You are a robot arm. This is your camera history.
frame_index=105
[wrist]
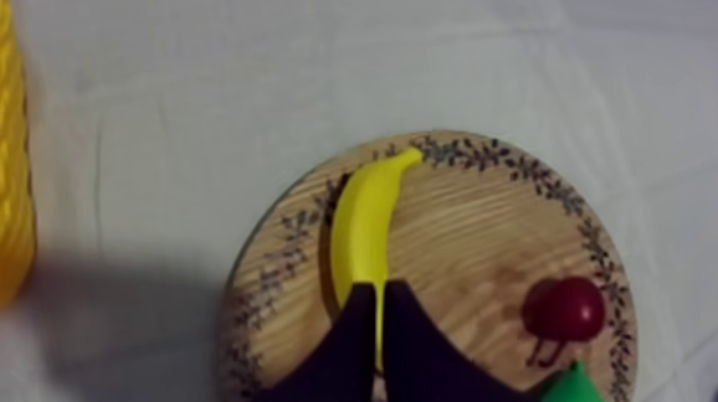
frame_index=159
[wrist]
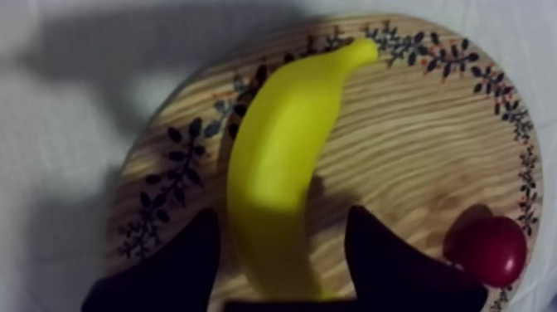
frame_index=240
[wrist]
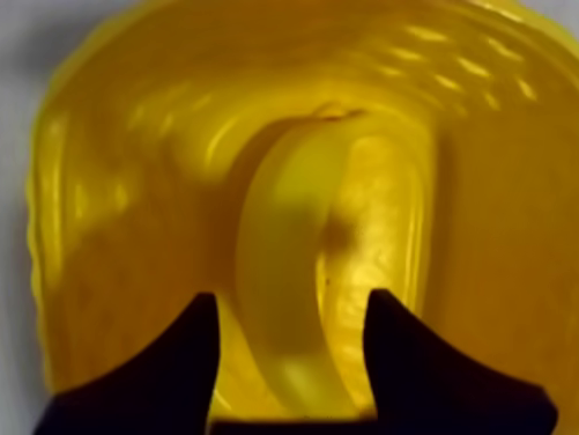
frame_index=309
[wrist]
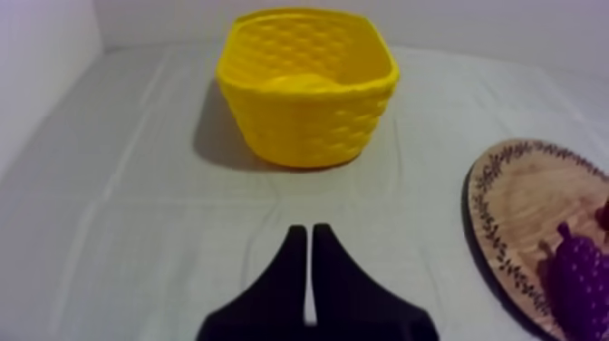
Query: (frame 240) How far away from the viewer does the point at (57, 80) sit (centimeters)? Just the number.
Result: 20.8
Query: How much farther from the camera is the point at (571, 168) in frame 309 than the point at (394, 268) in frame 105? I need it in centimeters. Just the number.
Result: 8.1
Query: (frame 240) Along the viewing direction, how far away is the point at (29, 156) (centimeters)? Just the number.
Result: 21.4
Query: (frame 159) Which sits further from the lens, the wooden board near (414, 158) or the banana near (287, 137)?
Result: wooden board
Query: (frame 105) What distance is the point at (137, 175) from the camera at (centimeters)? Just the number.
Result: 30.4
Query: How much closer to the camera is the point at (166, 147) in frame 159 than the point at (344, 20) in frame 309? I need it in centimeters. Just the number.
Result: 32.3
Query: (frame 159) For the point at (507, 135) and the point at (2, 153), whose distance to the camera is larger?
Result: point at (507, 135)
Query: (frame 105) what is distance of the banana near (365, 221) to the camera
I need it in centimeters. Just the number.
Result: 29.7
